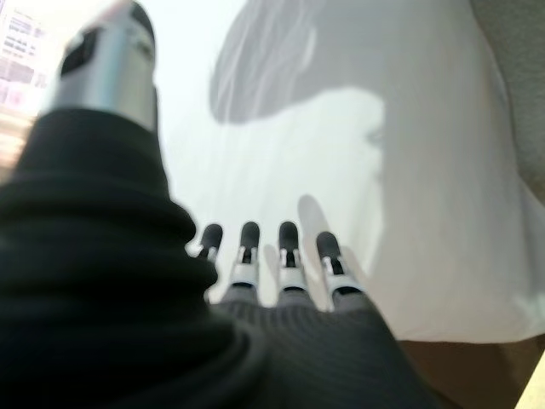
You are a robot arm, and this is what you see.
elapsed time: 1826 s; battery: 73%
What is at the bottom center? a black robot hand
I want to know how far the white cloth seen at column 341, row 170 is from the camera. ~17.7 centimeters.
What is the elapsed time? 1826 s
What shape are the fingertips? rounded
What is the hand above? a white cloth-like surface
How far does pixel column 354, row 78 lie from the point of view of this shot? ~16.8 centimeters.
